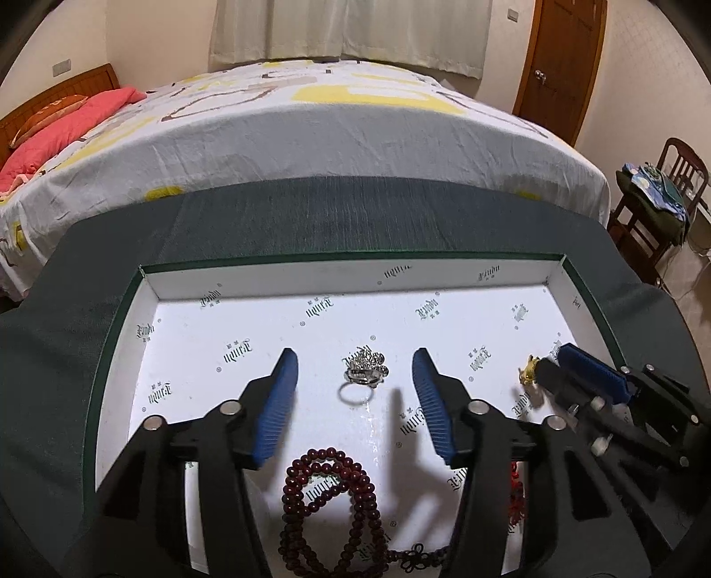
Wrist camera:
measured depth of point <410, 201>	30.1 centimetres
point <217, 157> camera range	30.2 centimetres
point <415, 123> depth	30.5 centimetres
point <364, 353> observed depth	15.7 centimetres
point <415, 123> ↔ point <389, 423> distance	33.9 centimetres
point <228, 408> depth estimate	7.0 centimetres
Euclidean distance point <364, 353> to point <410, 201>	20.7 centimetres
